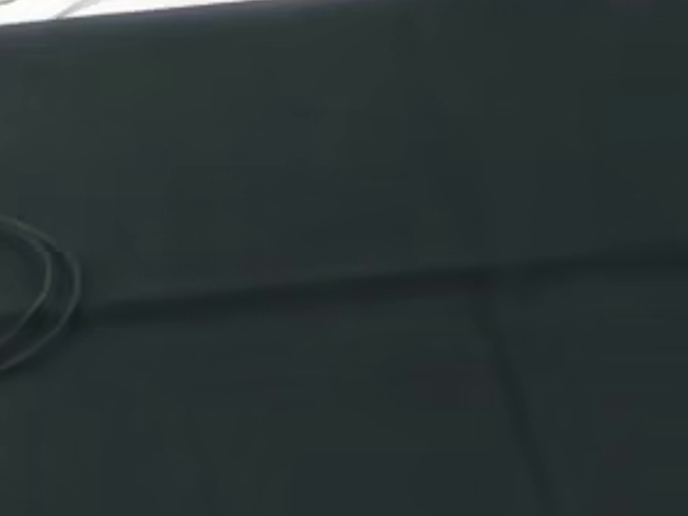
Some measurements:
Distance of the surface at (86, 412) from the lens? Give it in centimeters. 71.3cm
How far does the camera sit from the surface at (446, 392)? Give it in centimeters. 71.5cm
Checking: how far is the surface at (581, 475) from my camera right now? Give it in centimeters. 66.7cm
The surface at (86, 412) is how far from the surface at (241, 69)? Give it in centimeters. 33.0cm
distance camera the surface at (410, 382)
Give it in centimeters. 72.1cm
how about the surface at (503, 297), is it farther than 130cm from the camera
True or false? false
